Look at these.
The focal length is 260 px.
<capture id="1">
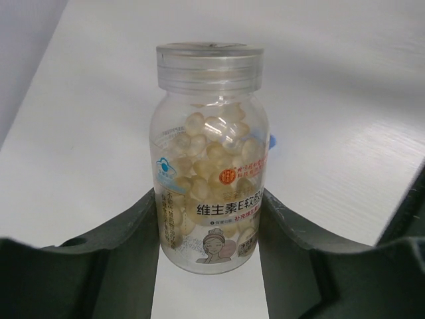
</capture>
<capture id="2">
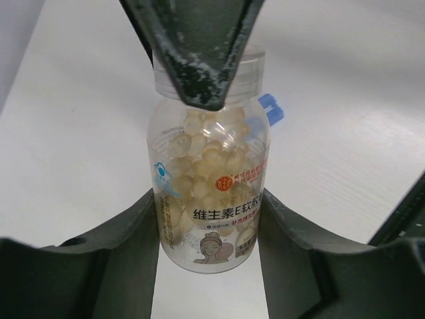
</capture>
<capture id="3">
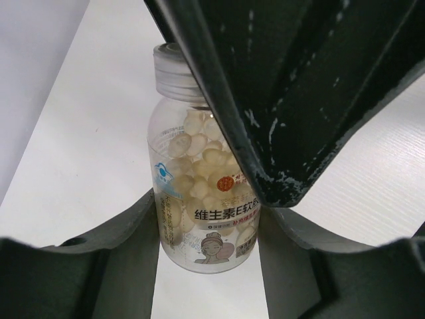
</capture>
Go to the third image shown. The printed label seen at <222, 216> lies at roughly 10.1 cm from the camera.
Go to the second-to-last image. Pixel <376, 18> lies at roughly 32.2 cm from the camera.
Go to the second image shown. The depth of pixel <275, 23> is 36.3 cm.
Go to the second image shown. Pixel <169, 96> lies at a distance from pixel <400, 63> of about 34.5 cm.
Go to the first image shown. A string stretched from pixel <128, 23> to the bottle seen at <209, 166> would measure 49.9 cm.
